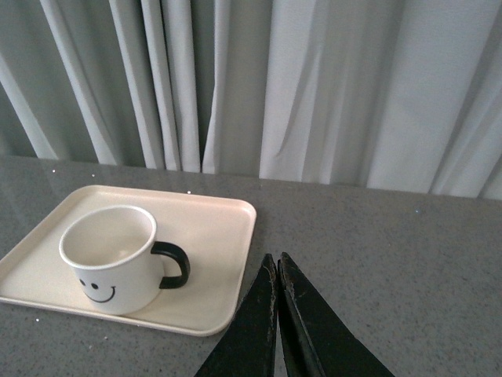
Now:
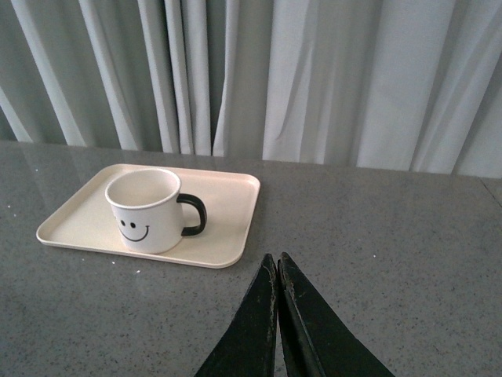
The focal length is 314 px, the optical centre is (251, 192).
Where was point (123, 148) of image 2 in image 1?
[100, 161]
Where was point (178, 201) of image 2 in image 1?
[153, 252]
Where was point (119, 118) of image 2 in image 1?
[94, 130]
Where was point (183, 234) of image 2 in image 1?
[162, 287]
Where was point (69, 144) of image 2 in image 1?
[39, 156]
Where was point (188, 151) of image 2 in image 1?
[174, 168]
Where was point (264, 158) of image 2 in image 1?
[261, 176]
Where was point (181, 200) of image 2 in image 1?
[157, 252]
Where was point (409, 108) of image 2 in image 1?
[433, 124]
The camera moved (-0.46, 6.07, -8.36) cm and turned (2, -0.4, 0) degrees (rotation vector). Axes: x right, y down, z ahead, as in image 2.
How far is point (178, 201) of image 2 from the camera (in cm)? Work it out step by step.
Match in image 1: (153, 252)
Lens distortion: small
Without the rotation = (153, 252) rotated by (-2, 0.4, 0) degrees = (155, 263)
Disparity in y = 263 - 201 = 62 px
Pixels from centre = 263 - 192 = 71 px
Depth = (focal length × move down - pixels from centre × move ahead) / disparity = (314 × 6.07 - 71 × (-8.36)) / 62 = (1905.98 - (-593.56)) / 62 = 2499.54 / 62 = 40.3 cm
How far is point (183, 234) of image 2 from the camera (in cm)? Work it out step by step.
Match in image 1: (162, 287)
Lens distortion: small
Without the rotation = (162, 287) rotated by (-2, 0.4, 0) degrees = (163, 299)
Disparity in y = 299 - 234 = 65 px
Pixels from centre = 299 - 192 = 107 px
Depth = (focal length × move down - pixels from centre × move ahead) / disparity = (314 × 6.07 - 107 × (-8.36)) / 65 = (1905.98 - (-894.52)) / 65 = 2800.5 / 65 = 43.1 cm
